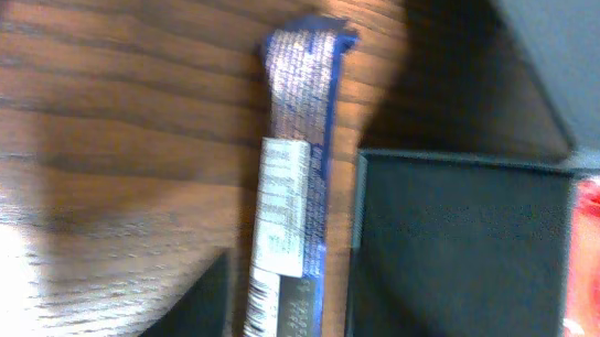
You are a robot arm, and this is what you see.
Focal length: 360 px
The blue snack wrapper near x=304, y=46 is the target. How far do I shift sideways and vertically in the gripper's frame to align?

Right: 0.7 cm and up: 4.8 cm

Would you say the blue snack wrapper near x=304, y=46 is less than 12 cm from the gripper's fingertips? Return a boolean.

True

